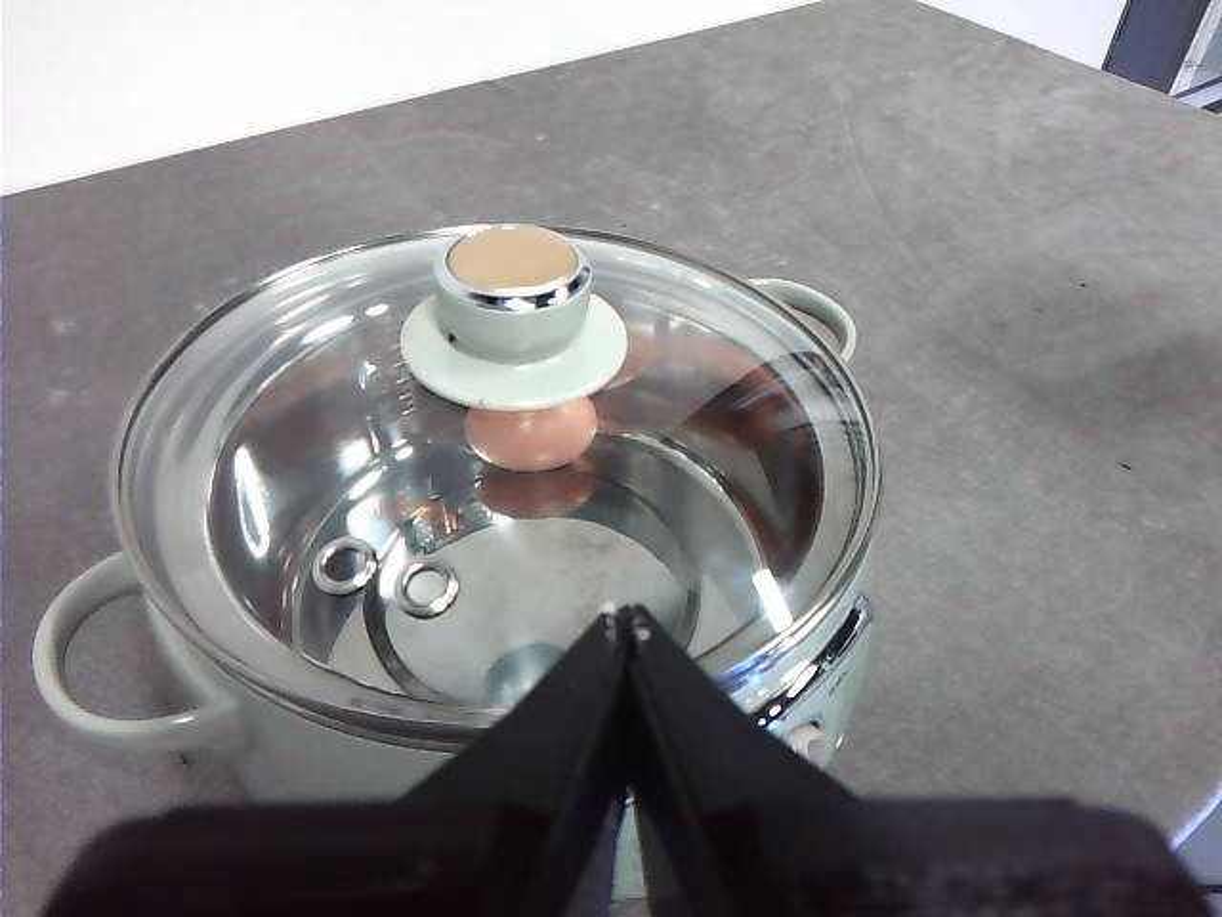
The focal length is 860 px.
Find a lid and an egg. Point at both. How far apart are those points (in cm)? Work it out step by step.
Lid: at (337, 514), depth ≈ 32.4 cm
Egg: at (520, 440), depth ≈ 28.5 cm
Gap in the image plane ≈ 7.8 cm
Depth gap = 32.4 − 28.5 = 3.9 cm
Total distance = √(gap in the image plane² + depth gap²) = √(7.8² + 3.9²) = 8.7 cm
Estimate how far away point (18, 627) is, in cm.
39.1
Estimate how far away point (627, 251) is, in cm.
36.0
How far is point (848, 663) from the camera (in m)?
0.274
